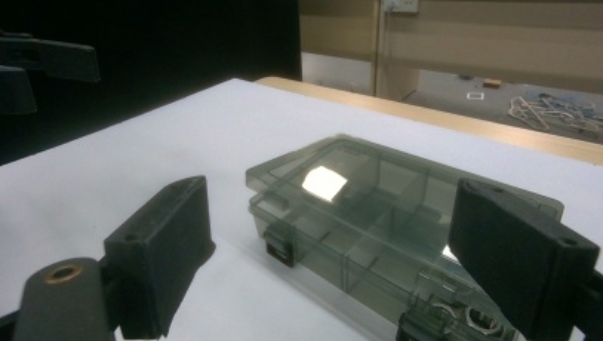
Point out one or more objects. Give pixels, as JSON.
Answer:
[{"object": "box", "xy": [372, 217]}]

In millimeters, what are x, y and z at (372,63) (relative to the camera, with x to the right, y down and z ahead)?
(387, -585, 1756)

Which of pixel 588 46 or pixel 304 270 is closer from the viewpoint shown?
pixel 304 270

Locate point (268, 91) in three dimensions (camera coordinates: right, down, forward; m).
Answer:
(-0.060, -0.145, 0.591)

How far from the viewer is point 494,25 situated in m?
1.37

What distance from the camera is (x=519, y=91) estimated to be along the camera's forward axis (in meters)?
2.09

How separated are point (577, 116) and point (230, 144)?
6.773 feet

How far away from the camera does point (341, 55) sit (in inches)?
74.29

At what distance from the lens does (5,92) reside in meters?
0.17

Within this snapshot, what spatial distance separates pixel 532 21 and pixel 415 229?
147.8cm

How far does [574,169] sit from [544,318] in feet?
1.15

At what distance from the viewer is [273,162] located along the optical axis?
11.51 inches

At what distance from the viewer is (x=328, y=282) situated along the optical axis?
24.3 cm

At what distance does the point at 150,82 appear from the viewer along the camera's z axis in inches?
39.41

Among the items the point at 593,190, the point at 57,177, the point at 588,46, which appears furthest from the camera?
the point at 588,46

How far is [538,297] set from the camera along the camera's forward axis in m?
0.07

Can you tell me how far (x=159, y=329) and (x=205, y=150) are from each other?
1.233 ft

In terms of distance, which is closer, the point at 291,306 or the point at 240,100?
the point at 291,306
